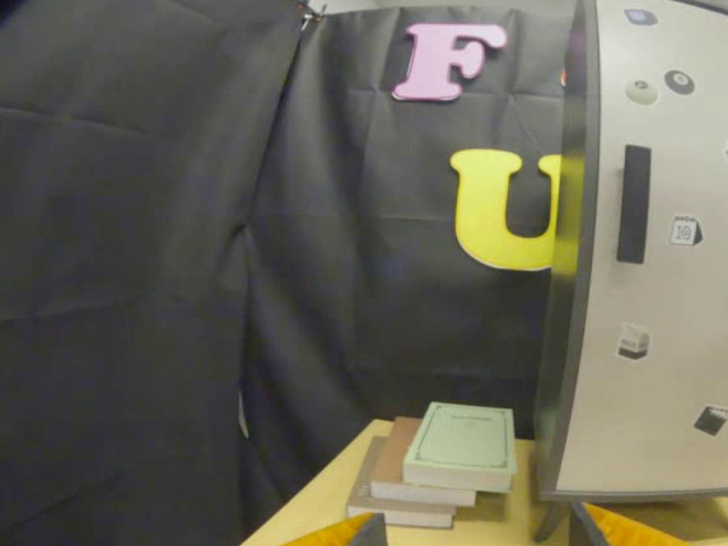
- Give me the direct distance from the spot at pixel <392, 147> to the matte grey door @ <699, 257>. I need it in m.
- 0.791 m
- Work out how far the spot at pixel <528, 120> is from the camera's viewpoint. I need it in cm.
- 90.3 cm
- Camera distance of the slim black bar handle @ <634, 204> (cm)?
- 35.1 cm
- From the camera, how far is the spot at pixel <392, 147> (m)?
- 0.990 m
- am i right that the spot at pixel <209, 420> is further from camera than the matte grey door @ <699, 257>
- Yep
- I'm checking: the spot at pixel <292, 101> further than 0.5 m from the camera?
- Yep
